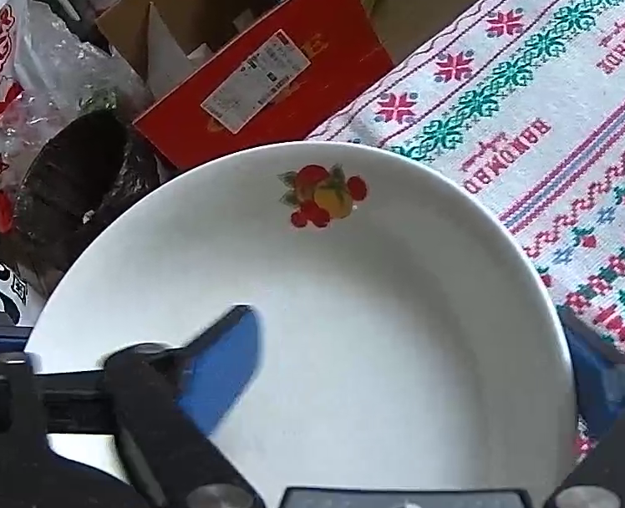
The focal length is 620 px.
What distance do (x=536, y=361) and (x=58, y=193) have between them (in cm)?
95.0

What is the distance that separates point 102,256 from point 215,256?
0.037 m

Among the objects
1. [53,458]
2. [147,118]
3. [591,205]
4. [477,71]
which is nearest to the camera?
[53,458]

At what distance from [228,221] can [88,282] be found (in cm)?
5.0

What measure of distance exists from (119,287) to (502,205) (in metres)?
0.124

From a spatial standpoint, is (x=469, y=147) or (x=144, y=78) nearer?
(x=469, y=147)

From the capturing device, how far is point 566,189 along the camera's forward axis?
18.1 cm

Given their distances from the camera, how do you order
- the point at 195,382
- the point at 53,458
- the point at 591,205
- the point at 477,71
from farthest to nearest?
the point at 477,71 → the point at 591,205 → the point at 195,382 → the point at 53,458

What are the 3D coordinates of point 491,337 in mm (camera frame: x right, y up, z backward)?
(40, -20, -136)

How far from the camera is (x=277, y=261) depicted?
0.602 ft

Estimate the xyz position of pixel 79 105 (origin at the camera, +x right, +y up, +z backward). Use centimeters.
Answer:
(-40.8, 24.2, -100.3)

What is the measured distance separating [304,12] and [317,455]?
0.614m

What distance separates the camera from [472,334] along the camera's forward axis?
14.3 cm

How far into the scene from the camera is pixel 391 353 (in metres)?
0.160

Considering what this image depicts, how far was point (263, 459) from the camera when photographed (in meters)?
0.165

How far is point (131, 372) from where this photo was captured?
0.092m

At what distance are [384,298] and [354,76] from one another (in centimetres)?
65.9

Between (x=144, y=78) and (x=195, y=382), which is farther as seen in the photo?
(x=144, y=78)

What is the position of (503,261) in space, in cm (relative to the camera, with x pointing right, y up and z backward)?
(4.2, -0.2, -13.4)

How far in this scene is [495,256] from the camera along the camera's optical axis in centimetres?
13.7

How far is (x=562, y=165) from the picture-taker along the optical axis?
185mm

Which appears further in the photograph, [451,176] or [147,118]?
[147,118]

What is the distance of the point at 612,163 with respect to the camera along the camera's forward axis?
0.581 feet
